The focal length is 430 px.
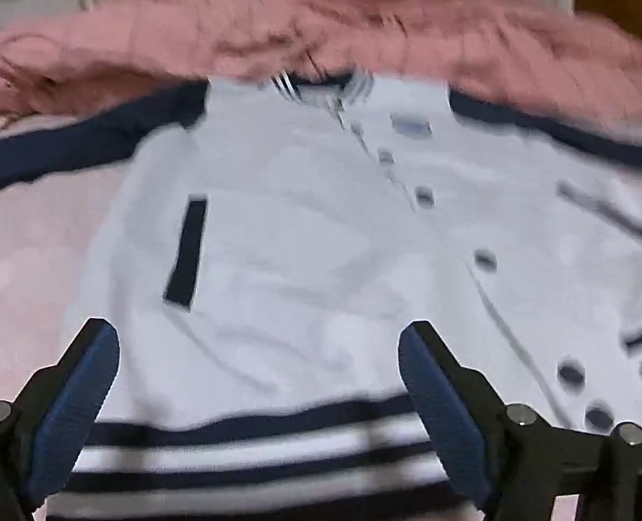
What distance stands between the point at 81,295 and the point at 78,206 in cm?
17.7

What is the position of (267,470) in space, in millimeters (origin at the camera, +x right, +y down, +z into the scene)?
(-18, 82, 154)

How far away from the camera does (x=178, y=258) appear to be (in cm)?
28.3

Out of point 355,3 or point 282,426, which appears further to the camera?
point 355,3

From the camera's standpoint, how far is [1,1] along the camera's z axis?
0.96 m

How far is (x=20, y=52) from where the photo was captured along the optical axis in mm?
505

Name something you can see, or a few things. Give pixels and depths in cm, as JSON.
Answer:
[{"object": "crumpled pink quilt", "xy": [314, 36], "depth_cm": 75.6}, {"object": "white varsity jacket", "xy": [293, 246], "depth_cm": 30.3}]

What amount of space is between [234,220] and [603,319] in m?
0.28

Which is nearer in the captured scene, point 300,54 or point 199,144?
point 199,144

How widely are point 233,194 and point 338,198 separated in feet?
0.31

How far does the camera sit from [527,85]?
737 millimetres

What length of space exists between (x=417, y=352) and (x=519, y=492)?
52 millimetres

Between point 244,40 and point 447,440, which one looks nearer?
point 447,440

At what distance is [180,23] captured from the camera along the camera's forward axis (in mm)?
621

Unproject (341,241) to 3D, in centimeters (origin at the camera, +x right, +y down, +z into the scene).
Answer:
(1.5, -1.4, 31.1)

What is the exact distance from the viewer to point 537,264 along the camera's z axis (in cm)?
28.9

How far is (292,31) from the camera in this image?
750 millimetres

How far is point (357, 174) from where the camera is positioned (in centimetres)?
42.9
